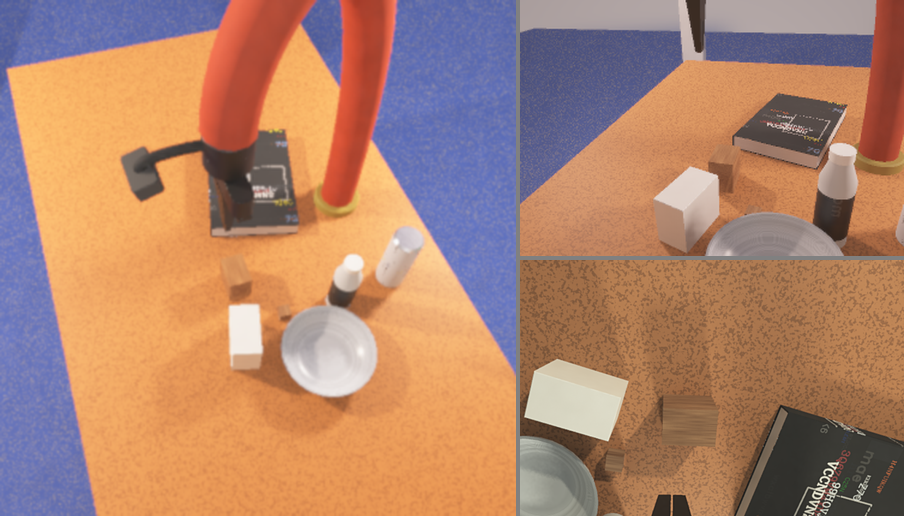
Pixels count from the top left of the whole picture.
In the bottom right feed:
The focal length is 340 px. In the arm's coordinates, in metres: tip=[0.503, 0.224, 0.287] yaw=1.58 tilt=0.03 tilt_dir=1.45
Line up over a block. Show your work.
Block: pixel (689, 421)
Where the gripper would land: (667, 389)
Offset right in the picture: about 0.023 m
Offset up in the picture: about -0.018 m
Picture right, in the arm's axes = (cos(yaw), sin(yaw)) = (cos(1.58), sin(1.58)) = (-0.009, 1.000)
Picture up, in the arm's axes = (-sin(yaw), cos(yaw)) = (-1.000, -0.009)
Move = offset right * picture right + offset up * picture up = 0.023 * (-0.009, 1.000) + (-0.018) * (-1.000, -0.009) = (0.018, 0.023) m
New position = tip + move = (0.503, 0.224) + (0.018, 0.023) = (0.521, 0.247) m
Length of the move = sqrt(0.018^2 + 0.023^2) = 0.029 m
Lined up already (within 0.02 m)? 0.029 >= 0.02, so no
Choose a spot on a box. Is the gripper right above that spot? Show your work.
Box: pixel (576, 399)
Where the gripper would land: (667, 389)
Offset right in the picture: about -0.090 m
Offset up in the picture: about 0.009 m (measured parallel to the ground, though from here the point appears below the landing spot)
Picture right, in the arm's axes = (cos(yaw), sin(yaw)) = (cos(1.58), sin(1.58)) = (-0.009, 1.000)
Picture up, in the arm's axes = (-sin(yaw), cos(yaw)) = (-1.000, -0.009)
Move = offset right * picture right + offset up * picture up = -0.090 * (-0.009, 1.000) + 0.009 * (-1.000, -0.009) = (-0.008, -0.090) m
New position = tip + move = (0.503, 0.224) + (-0.008, -0.090) = (0.495, 0.134) m
Length of the move = sqrt((-0.008)^2 + (-0.090)^2) = 0.090 m
Lined up (within 0.02 m)? 0.090 >= 0.02, so no
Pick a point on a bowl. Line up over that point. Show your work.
Bowl: pixel (528, 492)
Where the gripper would land: (667, 389)
Offset right in the picture: about -0.177 m
Offset up in the picture: about -0.136 m
Picture right, in the arm's axes = (cos(yaw), sin(yaw)) = (cos(1.58), sin(1.58)) = (-0.009, 1.000)
Picture up, in the arm's axes = (-sin(yaw), cos(yaw)) = (-1.000, -0.009)
Move = offset right * picture right + offset up * picture up = -0.177 * (-0.009, 1.000) + (-0.136) * (-1.000, -0.009) = (0.138, -0.176) m
New position = tip + move = (0.503, 0.224) + (0.138, -0.176) = (0.641, 0.048) m
Length of the move = sqrt(0.138^2 + (-0.176)^2) = 0.224 m
Lined up already (within 0.02 m)? 0.224 >= 0.02, so no
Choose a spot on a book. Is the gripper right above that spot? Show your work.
Book: pixel (831, 485)
Where the gripper would land: (667, 389)
Offset right in the picture: about 0.199 m
Offset up in the picture: about -0.110 m
Picture right, in the arm's axes = (cos(yaw), sin(yaw)) = (cos(1.58), sin(1.58)) = (-0.009, 1.000)
Picture up, in the arm's axes = (-sin(yaw), cos(yaw)) = (-1.000, -0.009)
Move = offset right * picture right + offset up * picture up = 0.199 * (-0.009, 1.000) + (-0.110) * (-1.000, -0.009) = (0.108, 0.200) m
New position = tip + move = (0.503, 0.224) + (0.108, 0.200) = (0.611, 0.424) m
Length of the move = sqrt(0.108^2 + 0.200^2) = 0.227 m
Lined up (within 0.02 m)? 0.227 >= 0.02, so no
